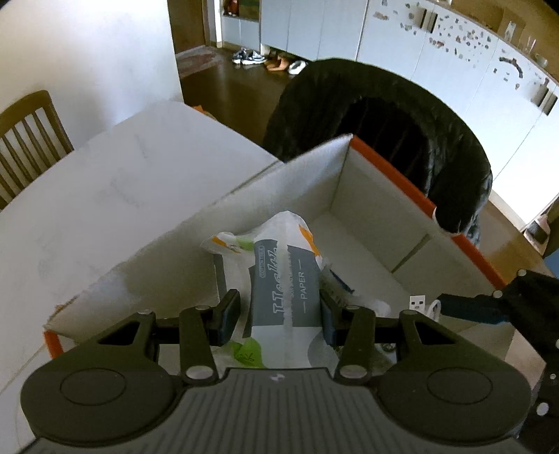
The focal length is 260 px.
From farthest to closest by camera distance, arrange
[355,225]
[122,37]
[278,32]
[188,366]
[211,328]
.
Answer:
[278,32] → [122,37] → [355,225] → [211,328] → [188,366]

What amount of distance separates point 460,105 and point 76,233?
5.909 ft

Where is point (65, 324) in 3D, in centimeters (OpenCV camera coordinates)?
(-13.6, 6.0, 12.1)

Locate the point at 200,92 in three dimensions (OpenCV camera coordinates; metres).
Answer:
(-0.603, -1.111, 1.797)

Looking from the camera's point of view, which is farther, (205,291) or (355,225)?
(355,225)

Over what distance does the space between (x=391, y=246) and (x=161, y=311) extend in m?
0.21

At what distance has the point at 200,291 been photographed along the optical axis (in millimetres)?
220

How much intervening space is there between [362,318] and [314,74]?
563 mm

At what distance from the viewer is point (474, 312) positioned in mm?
128

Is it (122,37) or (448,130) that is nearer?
(448,130)

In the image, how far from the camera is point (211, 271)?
0.687 feet

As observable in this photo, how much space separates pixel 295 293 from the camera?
0.12 m

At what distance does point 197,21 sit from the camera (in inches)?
79.69

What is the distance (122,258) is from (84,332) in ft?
0.42

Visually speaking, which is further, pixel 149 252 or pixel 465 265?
pixel 465 265

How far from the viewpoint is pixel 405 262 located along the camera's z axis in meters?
0.23

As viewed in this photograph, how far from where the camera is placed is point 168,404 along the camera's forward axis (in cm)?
4.7

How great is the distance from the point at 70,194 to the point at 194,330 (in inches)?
14.34

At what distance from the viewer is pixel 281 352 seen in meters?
0.10

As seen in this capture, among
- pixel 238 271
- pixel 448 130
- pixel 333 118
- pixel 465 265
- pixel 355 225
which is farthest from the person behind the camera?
pixel 333 118

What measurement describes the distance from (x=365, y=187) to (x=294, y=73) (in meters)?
2.17

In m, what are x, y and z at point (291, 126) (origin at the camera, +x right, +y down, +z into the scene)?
(0.036, -0.251, 0.584)

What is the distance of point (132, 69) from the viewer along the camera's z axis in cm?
80.0
